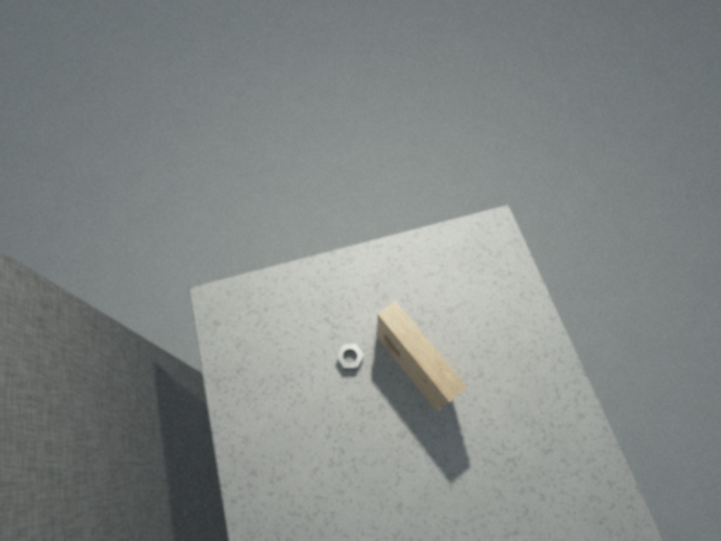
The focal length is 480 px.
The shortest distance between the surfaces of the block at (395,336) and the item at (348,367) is 39 millimetres.
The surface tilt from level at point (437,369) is 1 deg.
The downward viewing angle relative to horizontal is 67 deg.
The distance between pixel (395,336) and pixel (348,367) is 124 millimetres.
